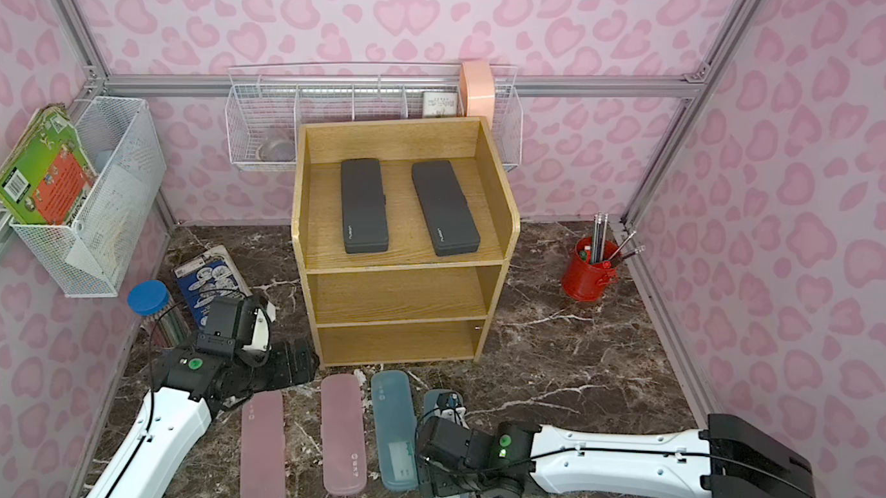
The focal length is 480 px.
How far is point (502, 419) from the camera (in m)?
0.906
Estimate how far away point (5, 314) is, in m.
0.739
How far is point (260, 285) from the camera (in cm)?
111.8
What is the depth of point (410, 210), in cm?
80.6
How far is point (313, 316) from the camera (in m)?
0.823
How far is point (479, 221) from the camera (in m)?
0.783
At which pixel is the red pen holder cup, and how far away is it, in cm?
(589, 270), 102.7 cm
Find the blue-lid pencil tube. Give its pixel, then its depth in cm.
(163, 325), 87.5 cm
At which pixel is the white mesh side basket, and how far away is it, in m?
(89, 255), 0.736 m
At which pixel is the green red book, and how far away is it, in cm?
(46, 175), 73.3 cm
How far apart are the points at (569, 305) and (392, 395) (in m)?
0.453
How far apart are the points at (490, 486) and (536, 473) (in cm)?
7.3
